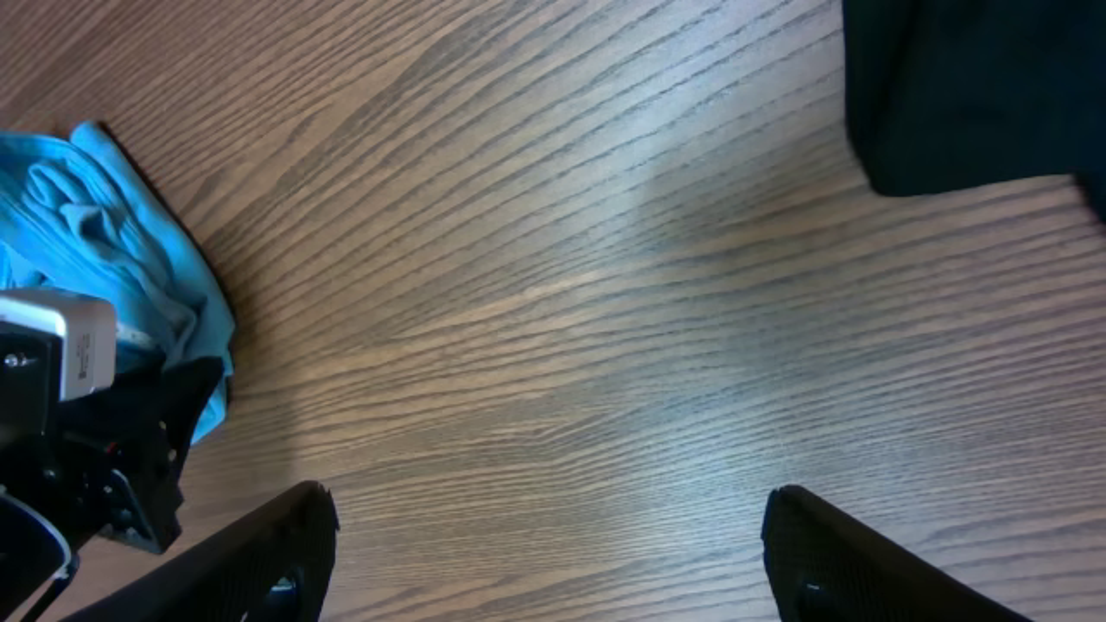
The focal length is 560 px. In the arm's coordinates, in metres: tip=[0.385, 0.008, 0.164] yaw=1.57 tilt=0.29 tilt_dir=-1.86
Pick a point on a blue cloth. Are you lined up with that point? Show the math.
Blue cloth: at (94, 241)
Spot straight below the gripper: (655, 260)
Offset right in the picture ~ -0.310 m
Offset up in the picture ~ -0.007 m, after correcting for the viewing angle (in raw pixels, the point is above the landing spot)
Picture right, in the arm's axes = (cos(yaw), sin(yaw)) = (cos(1.57), sin(1.57)) = (0.001, 1.000)
Picture up, in the arm's axes = (-sin(yaw), cos(yaw)) = (-1.000, 0.001)
Move = offset right * picture right + offset up * picture up = -0.310 * (0.001, 1.000) + (-0.007) * (-1.000, 0.001) = (0.007, -0.310) m
Goal = tip + move = (0.385, 0.008) + (0.007, -0.310) = (0.392, -0.302) m
Distance to move = sqrt(0.007**2 + (-0.310)**2) = 0.310 m
Lined up (within 0.02 m)? 0.310 >= 0.02, so no
